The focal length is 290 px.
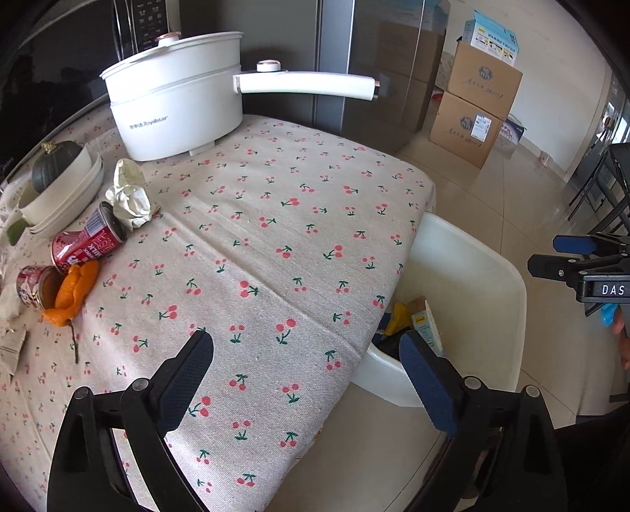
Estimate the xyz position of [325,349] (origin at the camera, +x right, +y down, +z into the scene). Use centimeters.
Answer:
(1.1, 5.3, 14.9)

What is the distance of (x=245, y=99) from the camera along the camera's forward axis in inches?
19.00

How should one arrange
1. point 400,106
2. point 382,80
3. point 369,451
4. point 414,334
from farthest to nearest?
1. point 400,106
2. point 382,80
3. point 369,451
4. point 414,334

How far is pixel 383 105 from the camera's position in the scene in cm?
51.2

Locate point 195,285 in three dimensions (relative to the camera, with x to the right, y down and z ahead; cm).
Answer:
(-8.8, 1.5, 17.6)

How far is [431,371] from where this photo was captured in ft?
0.228

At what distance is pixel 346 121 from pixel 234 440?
0.522m

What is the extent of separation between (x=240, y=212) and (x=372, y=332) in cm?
16.1

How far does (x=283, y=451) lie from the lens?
11.2 cm

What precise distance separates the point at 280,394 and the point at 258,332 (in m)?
0.044

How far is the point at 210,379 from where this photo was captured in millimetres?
135

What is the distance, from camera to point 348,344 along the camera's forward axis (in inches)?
6.05

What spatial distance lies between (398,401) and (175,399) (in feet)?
1.391

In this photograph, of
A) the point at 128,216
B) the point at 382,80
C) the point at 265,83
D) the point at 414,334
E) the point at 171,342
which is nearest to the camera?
the point at 414,334

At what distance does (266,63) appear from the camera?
0.250 meters

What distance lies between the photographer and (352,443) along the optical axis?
359 millimetres

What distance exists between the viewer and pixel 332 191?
0.248m

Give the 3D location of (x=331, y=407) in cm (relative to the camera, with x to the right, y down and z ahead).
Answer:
(1.5, 9.0, 13.6)

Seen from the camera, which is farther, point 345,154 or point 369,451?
point 369,451

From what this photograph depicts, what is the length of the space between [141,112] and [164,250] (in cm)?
20.4

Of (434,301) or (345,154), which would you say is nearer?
(345,154)

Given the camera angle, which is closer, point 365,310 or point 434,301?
point 365,310

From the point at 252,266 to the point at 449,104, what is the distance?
1.221 meters
